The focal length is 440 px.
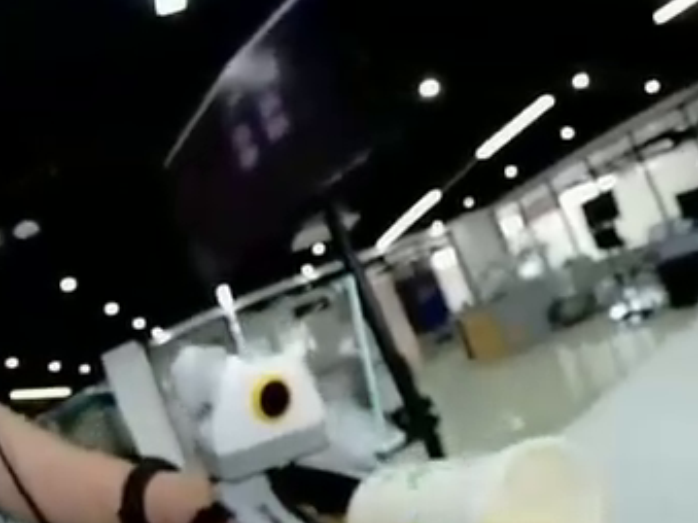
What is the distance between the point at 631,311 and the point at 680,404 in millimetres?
4855

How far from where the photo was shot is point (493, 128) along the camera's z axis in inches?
189.55

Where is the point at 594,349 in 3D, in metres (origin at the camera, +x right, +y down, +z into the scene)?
(2.606, 0.890, 4.095)

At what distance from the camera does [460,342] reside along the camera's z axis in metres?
5.871

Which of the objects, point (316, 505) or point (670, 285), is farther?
point (670, 285)

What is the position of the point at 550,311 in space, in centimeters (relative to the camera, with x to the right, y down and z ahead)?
(261.4, 61.6, 525.1)

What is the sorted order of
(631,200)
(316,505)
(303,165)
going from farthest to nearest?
(631,200) → (303,165) → (316,505)

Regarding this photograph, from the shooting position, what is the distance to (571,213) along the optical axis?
17.646 ft

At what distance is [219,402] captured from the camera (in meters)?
0.233

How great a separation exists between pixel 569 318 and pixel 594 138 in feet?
8.350

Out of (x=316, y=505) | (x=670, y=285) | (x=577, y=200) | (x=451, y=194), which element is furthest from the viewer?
(x=451, y=194)

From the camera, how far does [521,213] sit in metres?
5.709

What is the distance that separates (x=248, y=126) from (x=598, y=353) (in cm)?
433.5

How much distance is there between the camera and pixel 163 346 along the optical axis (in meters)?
6.296

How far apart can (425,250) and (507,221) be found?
1.227 metres

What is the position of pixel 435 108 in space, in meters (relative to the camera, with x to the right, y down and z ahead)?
(0.795, -1.562, 4.168)

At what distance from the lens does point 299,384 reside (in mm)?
255

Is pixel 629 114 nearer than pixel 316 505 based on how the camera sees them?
No

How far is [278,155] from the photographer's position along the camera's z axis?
2.374 ft

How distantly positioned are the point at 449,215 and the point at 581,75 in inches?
111.93

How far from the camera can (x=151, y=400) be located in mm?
5860

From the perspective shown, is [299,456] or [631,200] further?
[631,200]

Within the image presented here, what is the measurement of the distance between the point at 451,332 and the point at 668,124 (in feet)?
13.706
